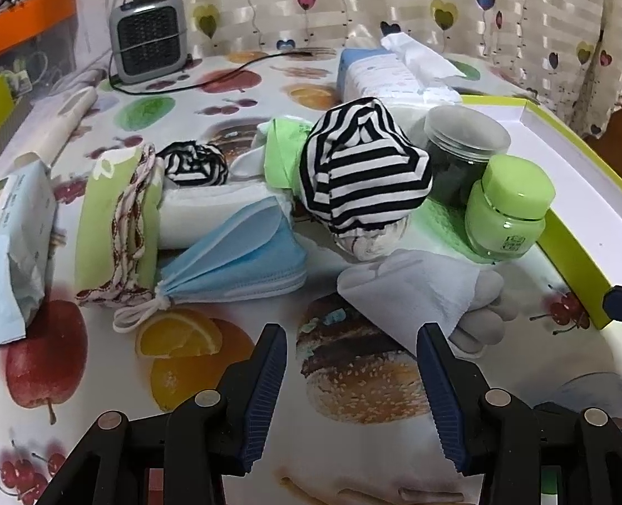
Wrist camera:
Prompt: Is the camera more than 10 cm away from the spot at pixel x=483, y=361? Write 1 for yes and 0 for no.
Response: 1

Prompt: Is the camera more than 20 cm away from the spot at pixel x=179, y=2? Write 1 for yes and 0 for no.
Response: 1

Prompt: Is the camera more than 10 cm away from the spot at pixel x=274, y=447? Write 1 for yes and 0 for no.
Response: 1

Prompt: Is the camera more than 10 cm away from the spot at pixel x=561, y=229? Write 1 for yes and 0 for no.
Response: 1

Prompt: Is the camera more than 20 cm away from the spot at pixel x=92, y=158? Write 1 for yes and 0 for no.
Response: 1

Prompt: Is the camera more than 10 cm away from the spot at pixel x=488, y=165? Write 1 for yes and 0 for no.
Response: 1

